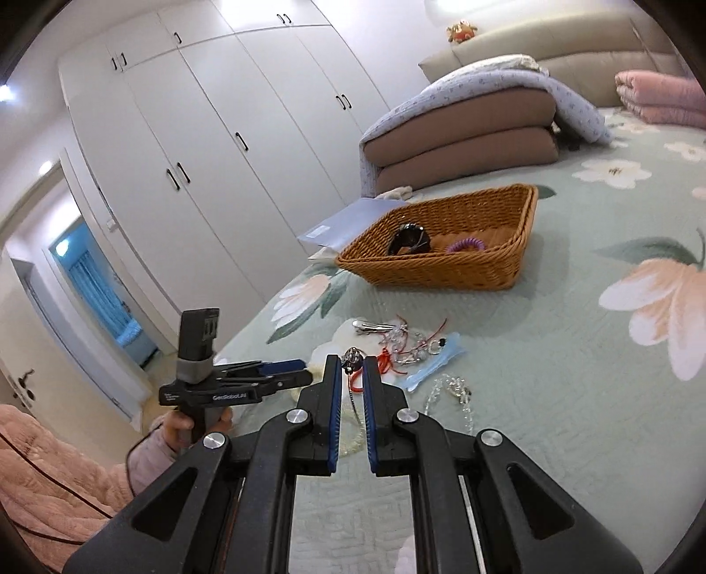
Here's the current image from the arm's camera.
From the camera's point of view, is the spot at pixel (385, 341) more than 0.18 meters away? Yes
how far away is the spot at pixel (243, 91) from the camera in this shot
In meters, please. Approx. 1.139 meters
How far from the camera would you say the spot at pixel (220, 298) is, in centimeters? Approx. 119.4 centimeters
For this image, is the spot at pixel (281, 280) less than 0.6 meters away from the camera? No
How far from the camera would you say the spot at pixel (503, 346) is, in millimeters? Approx. 214 millimeters
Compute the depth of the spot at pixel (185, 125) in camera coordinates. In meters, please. Approx. 0.979 meters
